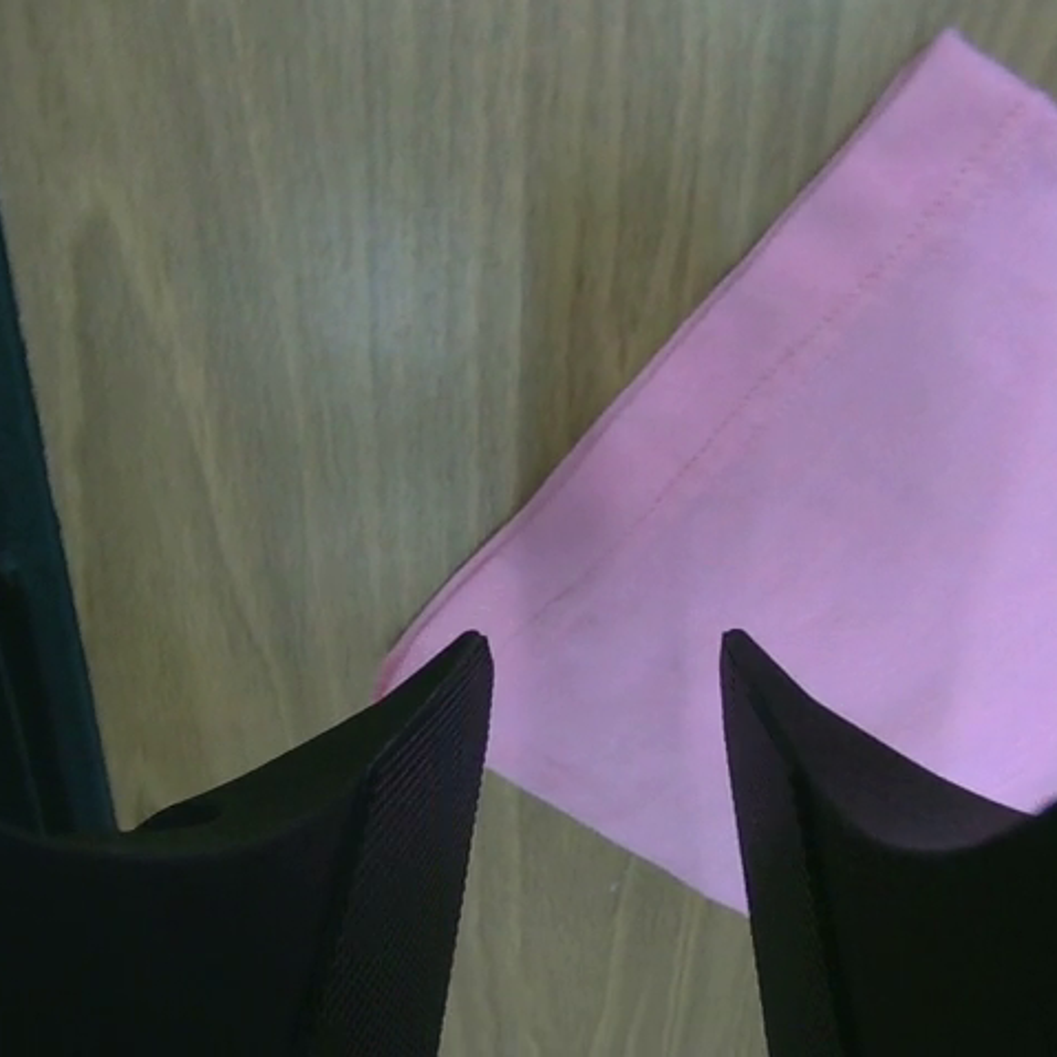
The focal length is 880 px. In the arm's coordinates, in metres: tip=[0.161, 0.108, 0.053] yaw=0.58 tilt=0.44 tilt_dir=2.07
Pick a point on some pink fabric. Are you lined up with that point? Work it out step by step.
Pink fabric: pixel (985, 446)
Where the gripper would land: (601, 559)
Offset right in the picture ≈ 0.077 m
Offset up in the picture ≈ 0.023 m
Picture right, in the arm's axes = (cos(yaw), sin(yaw)) = (cos(0.58), sin(0.58)) = (0.836, 0.548)
Picture up, in the arm's axes = (-sin(yaw), cos(yaw)) = (-0.548, 0.836)
Move = offset right × picture right + offset up × picture up = 0.077 × (0.836, 0.548) + 0.023 × (-0.548, 0.836) = (0.052, 0.061) m
Goal = tip + move = (0.161, 0.108) + (0.052, 0.061) = (0.213, 0.169) m
Distance to move = √(0.052² + 0.061²) = 0.080 m
Lined up (within 0.02 m)? 0.080 ≥ 0.02, so no
